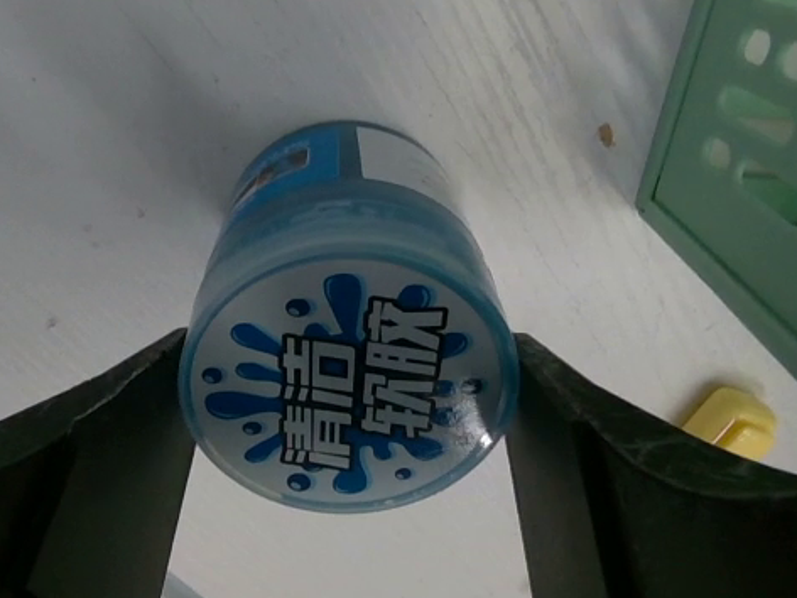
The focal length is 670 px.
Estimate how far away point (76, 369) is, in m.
0.203
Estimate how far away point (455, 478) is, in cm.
13.3
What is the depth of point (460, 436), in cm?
12.8
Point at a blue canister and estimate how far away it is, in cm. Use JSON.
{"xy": [348, 379], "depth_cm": 12.1}
